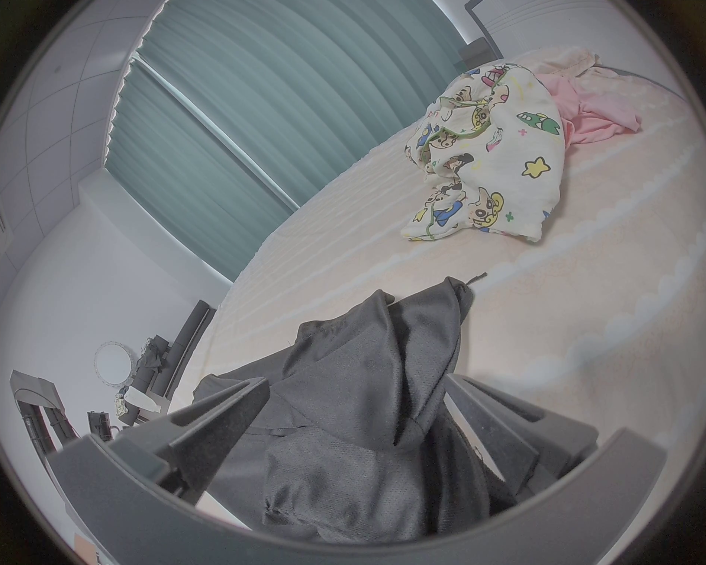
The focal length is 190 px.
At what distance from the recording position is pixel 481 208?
0.517ft

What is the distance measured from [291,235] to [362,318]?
72.4 centimetres

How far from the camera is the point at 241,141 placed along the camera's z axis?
1190mm

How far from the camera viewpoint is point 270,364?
238 mm

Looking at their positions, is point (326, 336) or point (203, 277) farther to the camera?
point (203, 277)

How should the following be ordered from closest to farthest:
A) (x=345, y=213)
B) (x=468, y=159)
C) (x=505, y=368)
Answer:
(x=505, y=368)
(x=468, y=159)
(x=345, y=213)

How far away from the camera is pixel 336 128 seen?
1.140 meters

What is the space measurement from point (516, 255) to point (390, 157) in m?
0.602

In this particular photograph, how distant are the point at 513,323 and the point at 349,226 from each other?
0.343 metres

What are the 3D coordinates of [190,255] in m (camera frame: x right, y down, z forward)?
(-2.082, -0.352, 2.001)

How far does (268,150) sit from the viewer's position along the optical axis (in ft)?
4.125

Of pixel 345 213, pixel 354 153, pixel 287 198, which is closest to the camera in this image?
pixel 345 213

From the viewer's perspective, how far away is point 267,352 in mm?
291

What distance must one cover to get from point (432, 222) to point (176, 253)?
285.3 cm

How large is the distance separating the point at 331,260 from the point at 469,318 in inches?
10.25

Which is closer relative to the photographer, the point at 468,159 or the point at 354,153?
the point at 468,159

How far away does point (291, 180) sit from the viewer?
1.432 m

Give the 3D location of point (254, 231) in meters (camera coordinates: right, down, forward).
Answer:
(-1.010, -0.518, 1.805)

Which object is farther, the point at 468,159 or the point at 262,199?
the point at 262,199

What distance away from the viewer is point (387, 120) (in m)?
1.079

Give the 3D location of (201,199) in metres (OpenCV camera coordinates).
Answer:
(-1.512, -0.831, 1.520)

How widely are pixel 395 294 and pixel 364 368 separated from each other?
0.087 meters

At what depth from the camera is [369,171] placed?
0.642 meters
